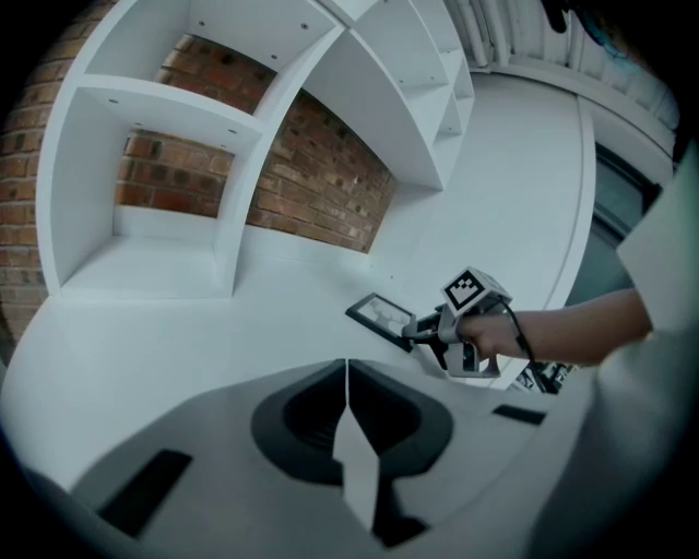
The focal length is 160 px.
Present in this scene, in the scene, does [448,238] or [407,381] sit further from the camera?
[448,238]

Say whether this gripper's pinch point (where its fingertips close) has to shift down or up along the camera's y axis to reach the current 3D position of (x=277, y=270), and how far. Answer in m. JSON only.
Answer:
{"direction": "up", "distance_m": 0.078}

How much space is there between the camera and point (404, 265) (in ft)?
2.482

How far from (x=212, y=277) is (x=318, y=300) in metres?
0.211

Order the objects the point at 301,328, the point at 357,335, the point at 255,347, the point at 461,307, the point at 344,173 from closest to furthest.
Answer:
the point at 255,347 < the point at 461,307 < the point at 301,328 < the point at 357,335 < the point at 344,173

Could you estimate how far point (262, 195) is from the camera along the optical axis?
17.91 inches

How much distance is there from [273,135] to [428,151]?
0.487m

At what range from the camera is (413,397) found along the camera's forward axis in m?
0.062

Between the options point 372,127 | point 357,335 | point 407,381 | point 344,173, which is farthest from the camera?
point 344,173

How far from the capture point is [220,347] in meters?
0.149

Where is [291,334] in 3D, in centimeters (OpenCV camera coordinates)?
(-8.2, 7.9, 22.3)

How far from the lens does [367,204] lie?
81.3cm

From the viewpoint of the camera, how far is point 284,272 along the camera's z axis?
40.8cm

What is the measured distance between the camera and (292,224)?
1.906 feet

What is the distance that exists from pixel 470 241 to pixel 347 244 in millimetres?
574

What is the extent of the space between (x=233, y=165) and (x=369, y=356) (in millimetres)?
482

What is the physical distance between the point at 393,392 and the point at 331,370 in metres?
0.042

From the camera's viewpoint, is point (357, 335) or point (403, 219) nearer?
point (357, 335)

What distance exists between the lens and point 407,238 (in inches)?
29.35

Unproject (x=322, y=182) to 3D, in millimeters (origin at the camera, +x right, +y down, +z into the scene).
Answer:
(-97, -375, 579)

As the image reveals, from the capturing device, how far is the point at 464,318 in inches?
8.20

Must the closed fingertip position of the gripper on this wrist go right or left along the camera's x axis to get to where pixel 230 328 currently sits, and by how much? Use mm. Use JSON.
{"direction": "left", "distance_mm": 158}

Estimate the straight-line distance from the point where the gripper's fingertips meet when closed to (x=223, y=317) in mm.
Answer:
194

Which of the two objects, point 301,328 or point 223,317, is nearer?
point 223,317

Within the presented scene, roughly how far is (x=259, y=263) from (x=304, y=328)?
24.3 centimetres

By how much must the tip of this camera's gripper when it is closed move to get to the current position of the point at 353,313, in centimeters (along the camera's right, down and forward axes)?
(0.3, 1.9, 23.2)

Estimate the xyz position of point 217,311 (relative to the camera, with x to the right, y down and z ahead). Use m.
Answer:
(-0.181, 0.045, 0.193)
